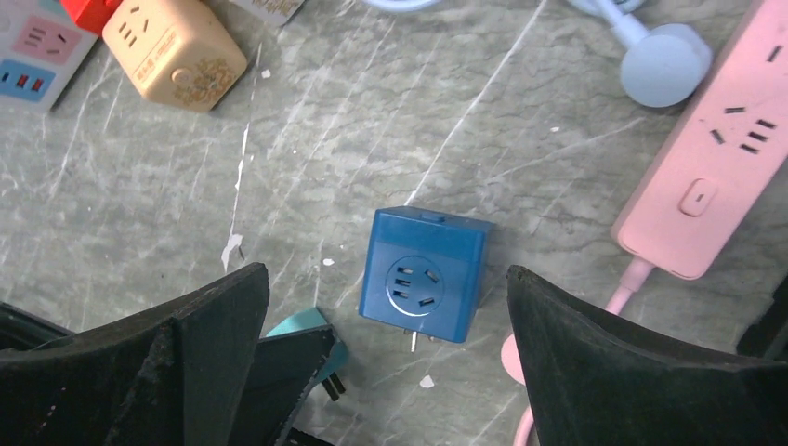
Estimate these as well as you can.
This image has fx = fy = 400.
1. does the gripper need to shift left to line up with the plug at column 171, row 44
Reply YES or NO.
YES
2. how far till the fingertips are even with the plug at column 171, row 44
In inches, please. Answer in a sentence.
Ignoring sideways offset, the plug at column 171, row 44 is ahead of the fingertips along the gripper's pointing direction by 6 in.
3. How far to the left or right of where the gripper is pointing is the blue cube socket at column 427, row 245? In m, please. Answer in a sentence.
The lateral offset of the blue cube socket at column 427, row 245 from the gripper fingertips is 0.02 m to the right.
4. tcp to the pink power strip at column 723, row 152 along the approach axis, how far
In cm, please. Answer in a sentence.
For the fingertips to be even with the pink power strip at column 723, row 152, the arm must advance 7 cm.
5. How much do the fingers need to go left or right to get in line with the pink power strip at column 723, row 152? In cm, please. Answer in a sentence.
Taken left-right from the claw, the pink power strip at column 723, row 152 is located 16 cm to the right.
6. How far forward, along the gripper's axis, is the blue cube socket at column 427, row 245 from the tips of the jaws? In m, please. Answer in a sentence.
Along the gripper's pointing direction, the blue cube socket at column 427, row 245 lies ahead of the fingertips by 0.04 m.
